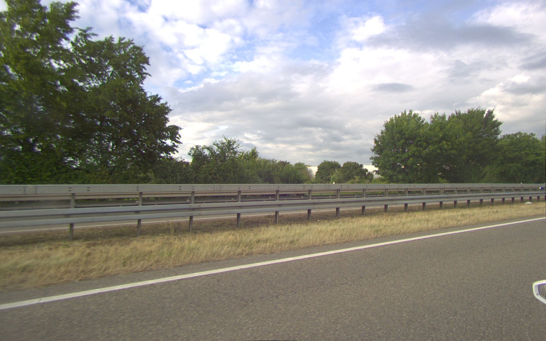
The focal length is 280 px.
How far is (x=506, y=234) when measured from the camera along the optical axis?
7035 mm

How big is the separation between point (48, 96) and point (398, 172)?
104 ft

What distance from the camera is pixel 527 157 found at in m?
46.2

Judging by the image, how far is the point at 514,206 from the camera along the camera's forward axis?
12.7 metres

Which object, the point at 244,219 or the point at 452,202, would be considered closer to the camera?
the point at 244,219

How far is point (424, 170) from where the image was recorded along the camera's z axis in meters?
33.5

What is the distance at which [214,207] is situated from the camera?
759 centimetres

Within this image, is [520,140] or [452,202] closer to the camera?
[452,202]

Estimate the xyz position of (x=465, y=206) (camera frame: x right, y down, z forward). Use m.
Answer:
(8.77, 1.51, 12.92)

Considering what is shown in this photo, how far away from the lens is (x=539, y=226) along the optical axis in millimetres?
8067

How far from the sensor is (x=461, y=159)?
3835cm

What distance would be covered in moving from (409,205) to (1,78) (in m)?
21.3

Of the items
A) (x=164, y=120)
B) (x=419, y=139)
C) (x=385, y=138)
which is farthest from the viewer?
(x=385, y=138)

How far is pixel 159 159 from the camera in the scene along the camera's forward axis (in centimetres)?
1859

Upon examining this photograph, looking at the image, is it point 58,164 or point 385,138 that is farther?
point 385,138

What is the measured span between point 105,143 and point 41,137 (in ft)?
10.0

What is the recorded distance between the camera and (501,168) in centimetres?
5033

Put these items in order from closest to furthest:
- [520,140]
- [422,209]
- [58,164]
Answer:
[422,209]
[58,164]
[520,140]

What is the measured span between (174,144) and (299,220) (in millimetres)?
13775

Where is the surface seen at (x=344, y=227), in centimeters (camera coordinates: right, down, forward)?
(176, 134, 706)

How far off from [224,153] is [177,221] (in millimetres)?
13560

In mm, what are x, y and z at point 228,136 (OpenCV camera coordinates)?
(-3553, -2645, 21238)

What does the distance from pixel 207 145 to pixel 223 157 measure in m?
1.54
